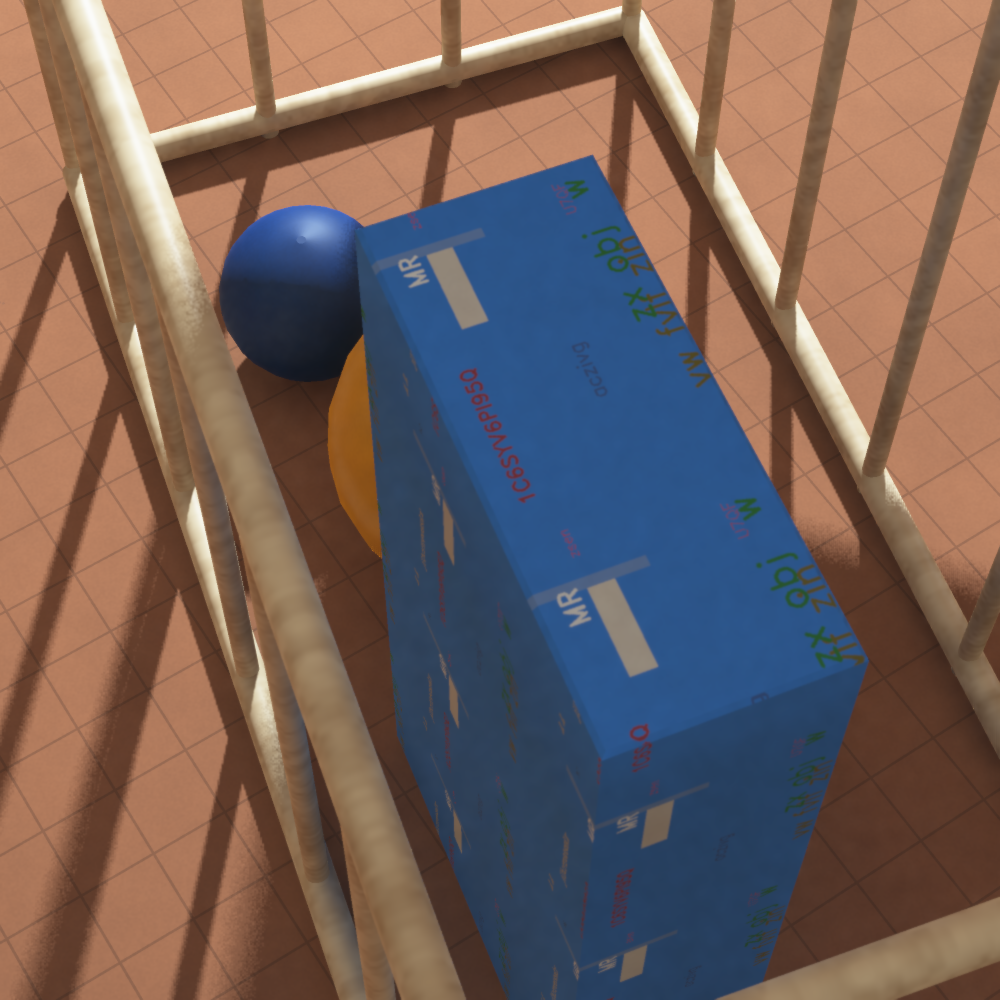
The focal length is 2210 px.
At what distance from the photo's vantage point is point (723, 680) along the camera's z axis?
0.280 meters

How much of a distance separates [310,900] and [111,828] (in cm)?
4.7

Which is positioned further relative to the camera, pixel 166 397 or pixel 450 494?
pixel 166 397

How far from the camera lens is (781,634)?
284 mm

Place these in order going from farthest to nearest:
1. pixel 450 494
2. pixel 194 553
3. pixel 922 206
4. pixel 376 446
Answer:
pixel 922 206 → pixel 194 553 → pixel 376 446 → pixel 450 494

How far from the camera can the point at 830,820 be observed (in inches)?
18.05

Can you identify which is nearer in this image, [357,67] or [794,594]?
[794,594]

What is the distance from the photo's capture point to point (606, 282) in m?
0.312

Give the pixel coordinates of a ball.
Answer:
(294, 292)

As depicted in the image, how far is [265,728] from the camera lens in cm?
45.9

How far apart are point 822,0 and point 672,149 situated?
0.064 metres

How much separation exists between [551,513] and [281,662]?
8.1 cm

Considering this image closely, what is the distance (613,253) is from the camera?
31.5 cm

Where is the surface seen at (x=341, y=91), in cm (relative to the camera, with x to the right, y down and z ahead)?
(-3.9, -10.1, 54.7)

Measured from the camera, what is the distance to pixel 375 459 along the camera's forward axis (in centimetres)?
37.0

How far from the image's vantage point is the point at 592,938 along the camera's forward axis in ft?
1.094

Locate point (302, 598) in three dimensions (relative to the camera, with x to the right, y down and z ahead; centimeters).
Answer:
(-2.6, 1.3, 29.6)

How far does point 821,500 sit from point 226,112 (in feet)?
0.591
